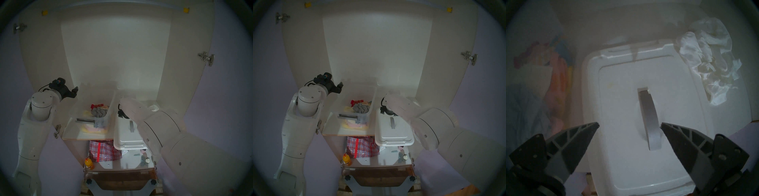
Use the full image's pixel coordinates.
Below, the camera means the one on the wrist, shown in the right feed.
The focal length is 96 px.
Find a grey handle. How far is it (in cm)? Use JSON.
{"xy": [649, 116], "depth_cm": 18.8}
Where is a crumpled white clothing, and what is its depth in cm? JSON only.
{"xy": [708, 71], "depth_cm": 21.1}
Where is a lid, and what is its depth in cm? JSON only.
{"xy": [622, 82], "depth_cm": 23.4}
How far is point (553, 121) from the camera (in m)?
0.18
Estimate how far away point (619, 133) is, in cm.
20.9
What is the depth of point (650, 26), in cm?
28.3
